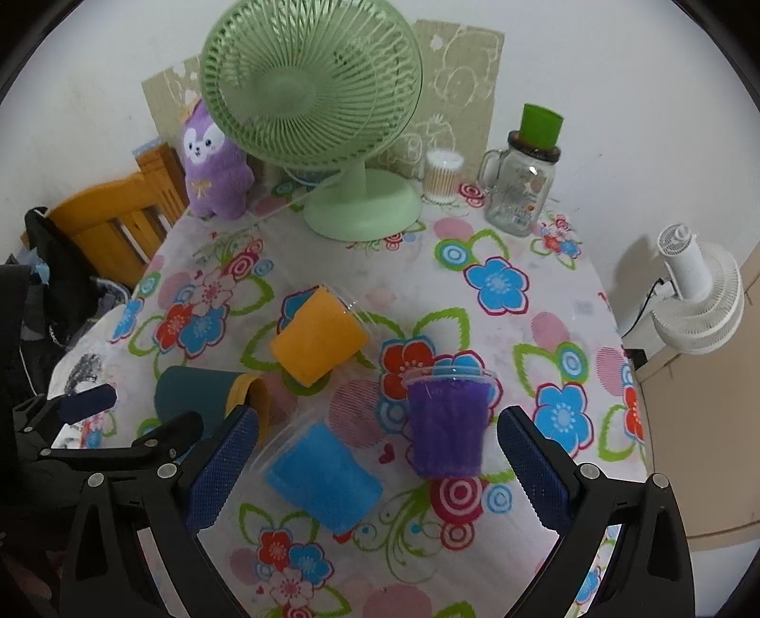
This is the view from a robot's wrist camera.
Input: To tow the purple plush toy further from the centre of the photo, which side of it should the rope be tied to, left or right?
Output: Left.
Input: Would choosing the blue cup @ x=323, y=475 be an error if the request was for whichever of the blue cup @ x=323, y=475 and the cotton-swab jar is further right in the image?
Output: Yes.
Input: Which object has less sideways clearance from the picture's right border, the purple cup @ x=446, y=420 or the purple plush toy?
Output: The purple cup.
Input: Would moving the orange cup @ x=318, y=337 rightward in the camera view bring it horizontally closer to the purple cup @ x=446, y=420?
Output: Yes.
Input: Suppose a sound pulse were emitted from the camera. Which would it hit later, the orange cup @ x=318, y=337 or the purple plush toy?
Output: The purple plush toy.
